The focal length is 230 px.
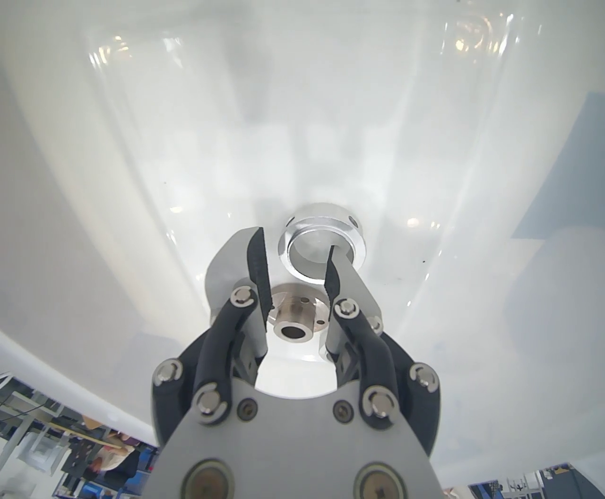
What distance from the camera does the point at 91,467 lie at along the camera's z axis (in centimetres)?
278.2

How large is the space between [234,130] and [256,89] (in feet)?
0.069

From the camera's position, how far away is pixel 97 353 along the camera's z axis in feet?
0.610

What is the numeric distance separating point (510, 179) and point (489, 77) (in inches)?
1.88

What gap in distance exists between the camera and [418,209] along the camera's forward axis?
0.118 metres

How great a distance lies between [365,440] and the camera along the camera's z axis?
2.02 inches

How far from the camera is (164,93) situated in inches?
3.92

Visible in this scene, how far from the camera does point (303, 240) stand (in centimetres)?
13.7

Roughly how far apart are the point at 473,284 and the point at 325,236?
0.346 feet

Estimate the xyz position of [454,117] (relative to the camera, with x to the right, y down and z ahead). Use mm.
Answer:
(67, -56, 90)

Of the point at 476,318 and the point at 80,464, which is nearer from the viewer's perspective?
the point at 476,318

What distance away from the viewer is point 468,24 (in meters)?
0.070

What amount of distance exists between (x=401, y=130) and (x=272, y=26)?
6.5 cm

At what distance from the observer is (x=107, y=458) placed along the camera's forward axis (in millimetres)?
2801

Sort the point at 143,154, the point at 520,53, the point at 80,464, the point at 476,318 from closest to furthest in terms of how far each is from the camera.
1. the point at 520,53
2. the point at 143,154
3. the point at 476,318
4. the point at 80,464

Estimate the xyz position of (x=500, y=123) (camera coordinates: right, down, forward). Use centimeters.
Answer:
(8.6, -5.4, 8.8)

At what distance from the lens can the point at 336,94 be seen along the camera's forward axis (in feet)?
0.300

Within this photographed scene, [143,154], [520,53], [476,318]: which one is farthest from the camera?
[476,318]

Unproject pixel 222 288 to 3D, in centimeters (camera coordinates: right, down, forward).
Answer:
(-2.9, 1.5, 9.2)

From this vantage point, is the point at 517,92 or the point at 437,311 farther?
the point at 437,311

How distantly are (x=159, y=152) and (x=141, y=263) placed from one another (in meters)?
0.104

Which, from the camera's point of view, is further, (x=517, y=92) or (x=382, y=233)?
(x=382, y=233)

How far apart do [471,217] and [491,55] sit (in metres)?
0.072
